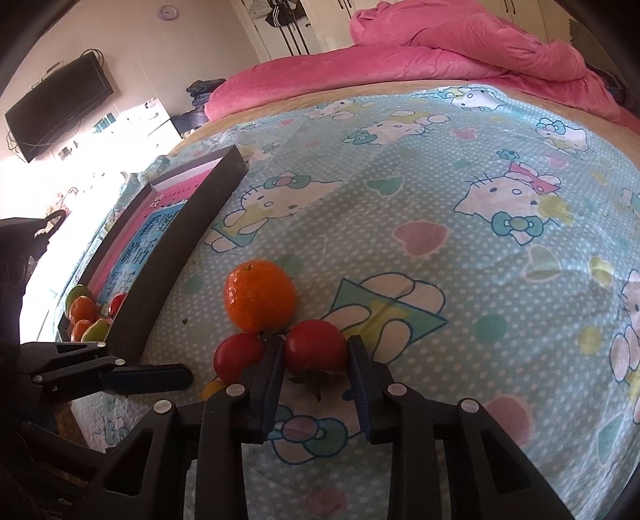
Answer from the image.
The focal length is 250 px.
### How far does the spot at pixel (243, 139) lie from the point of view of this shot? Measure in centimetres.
It's about 37cm away.

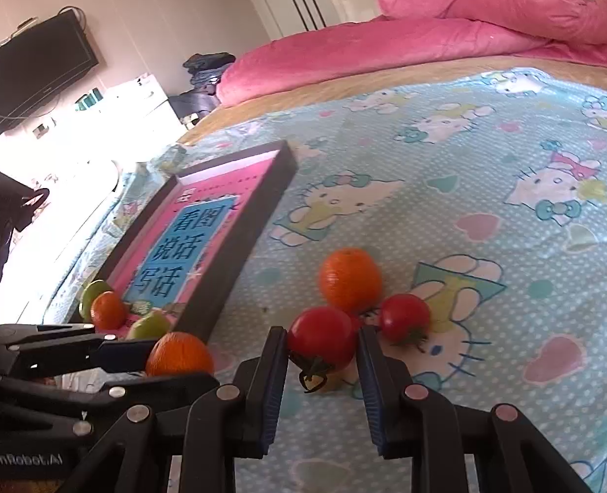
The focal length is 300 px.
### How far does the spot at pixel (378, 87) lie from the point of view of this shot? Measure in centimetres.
It's about 48cm away.

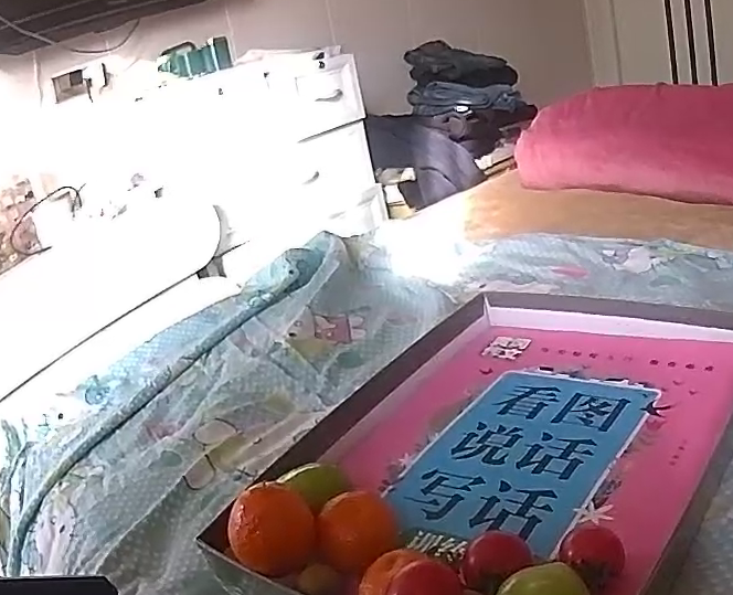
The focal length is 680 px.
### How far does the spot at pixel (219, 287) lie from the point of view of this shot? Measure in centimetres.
It's about 147cm away.

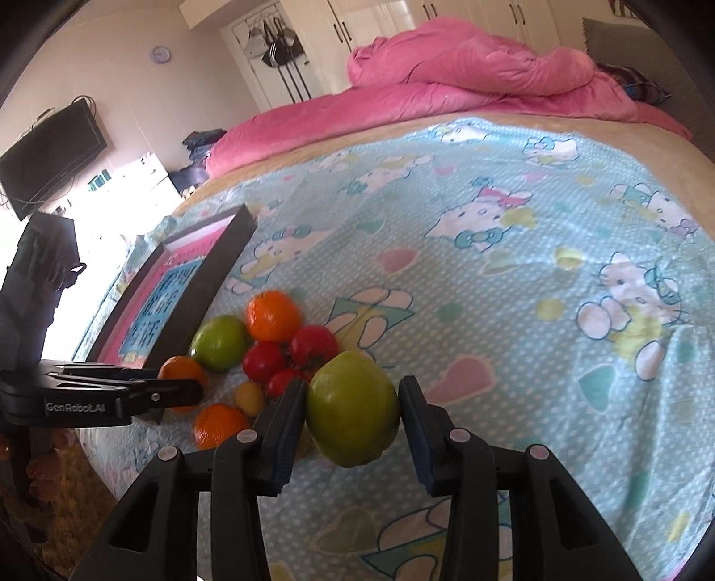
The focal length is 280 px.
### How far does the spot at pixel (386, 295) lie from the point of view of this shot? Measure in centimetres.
It's about 20cm away.

